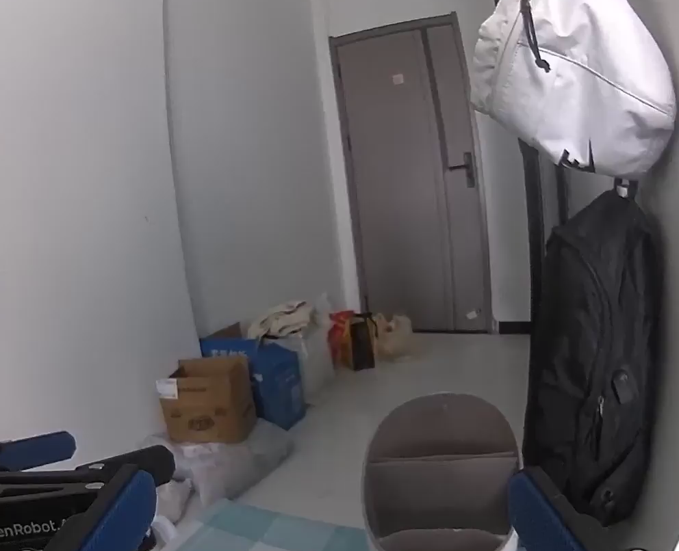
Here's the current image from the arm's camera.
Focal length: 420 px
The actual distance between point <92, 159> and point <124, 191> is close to 0.16 metres.
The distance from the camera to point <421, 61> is 2.38 metres.
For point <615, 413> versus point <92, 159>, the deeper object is point <92, 159>.
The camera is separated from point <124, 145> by 1.20 metres.
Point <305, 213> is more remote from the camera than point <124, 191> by 1.12 metres.
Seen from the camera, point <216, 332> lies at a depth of 1.60 metres.
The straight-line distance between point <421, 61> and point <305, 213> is 1.22 metres.
